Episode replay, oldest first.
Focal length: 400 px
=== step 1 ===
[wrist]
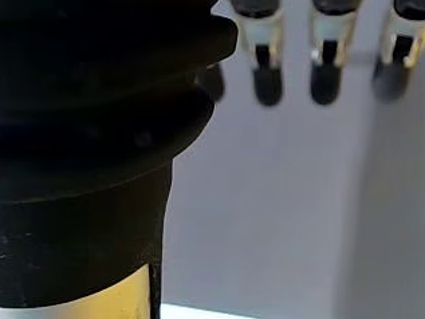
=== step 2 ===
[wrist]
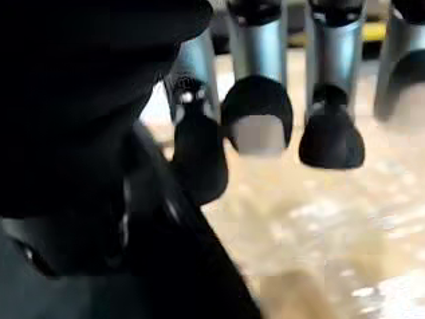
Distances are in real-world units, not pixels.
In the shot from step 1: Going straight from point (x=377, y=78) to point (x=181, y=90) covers 10.8 centimetres.
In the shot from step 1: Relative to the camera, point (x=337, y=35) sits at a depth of 13.9 centimetres.
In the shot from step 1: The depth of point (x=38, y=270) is 8.2 centimetres.
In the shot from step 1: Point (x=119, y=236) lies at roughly 8.2 centimetres from the camera.
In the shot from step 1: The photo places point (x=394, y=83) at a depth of 15.9 centimetres.
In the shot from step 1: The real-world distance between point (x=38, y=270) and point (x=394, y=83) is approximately 14.2 centimetres.
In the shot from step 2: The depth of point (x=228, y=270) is 9.8 centimetres.
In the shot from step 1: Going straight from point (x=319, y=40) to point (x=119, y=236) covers 10.3 centimetres.
